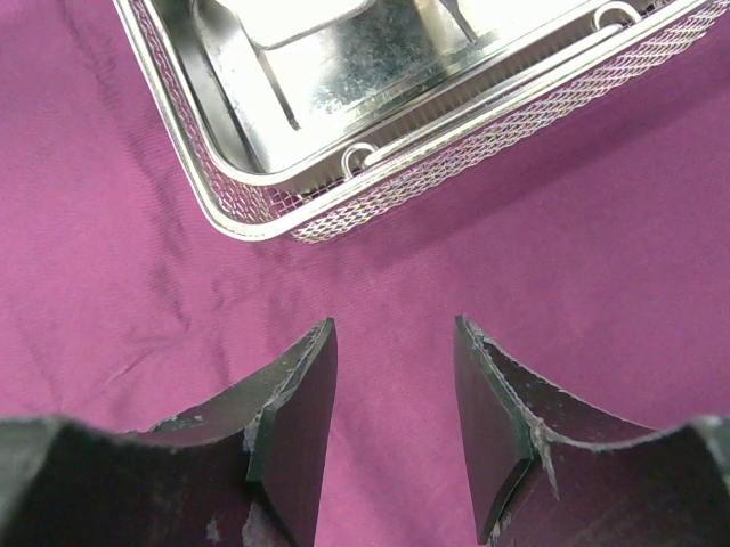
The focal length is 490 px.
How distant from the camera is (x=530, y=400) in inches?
3.31

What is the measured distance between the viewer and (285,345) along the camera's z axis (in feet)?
0.849

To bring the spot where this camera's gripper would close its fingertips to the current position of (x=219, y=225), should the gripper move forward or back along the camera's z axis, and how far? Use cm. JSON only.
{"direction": "forward", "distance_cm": 4.9}

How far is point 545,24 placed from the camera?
184 mm

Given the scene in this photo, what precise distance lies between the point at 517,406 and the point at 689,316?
187mm

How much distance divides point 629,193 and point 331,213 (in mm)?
144

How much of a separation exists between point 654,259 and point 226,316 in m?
0.217

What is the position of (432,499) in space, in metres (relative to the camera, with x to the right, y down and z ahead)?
(0.033, 0.109, 0.235)

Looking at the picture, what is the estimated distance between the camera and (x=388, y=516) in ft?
0.784

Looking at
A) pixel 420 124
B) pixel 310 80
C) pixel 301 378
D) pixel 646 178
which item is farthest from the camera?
pixel 310 80

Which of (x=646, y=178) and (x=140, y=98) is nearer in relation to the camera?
(x=646, y=178)

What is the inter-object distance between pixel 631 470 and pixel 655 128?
0.241 meters

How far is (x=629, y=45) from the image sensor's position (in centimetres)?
17.4

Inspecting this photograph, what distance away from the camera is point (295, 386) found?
9.3cm

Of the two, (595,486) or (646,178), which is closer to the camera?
(595,486)

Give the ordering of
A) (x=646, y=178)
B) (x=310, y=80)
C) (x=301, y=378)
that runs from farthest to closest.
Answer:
(x=310, y=80)
(x=646, y=178)
(x=301, y=378)

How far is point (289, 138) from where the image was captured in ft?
0.869

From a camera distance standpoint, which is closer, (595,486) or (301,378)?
(595,486)

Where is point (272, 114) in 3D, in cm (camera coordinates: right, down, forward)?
(-5.0, -8.6, 27.0)

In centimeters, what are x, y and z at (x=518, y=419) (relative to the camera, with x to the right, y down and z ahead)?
(2.3, 2.2, 7.3)

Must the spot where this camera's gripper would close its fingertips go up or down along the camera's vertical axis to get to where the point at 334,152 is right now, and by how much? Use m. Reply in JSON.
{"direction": "up", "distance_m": 0.065}

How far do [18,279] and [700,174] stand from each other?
1.221 feet

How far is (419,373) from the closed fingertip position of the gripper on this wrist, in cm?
10.1

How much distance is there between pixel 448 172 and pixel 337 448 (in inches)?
5.76

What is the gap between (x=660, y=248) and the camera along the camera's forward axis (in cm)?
22.4

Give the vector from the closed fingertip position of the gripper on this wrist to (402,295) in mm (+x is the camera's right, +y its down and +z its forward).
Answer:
(10, -6, 99)

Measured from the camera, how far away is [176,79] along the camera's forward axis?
226mm
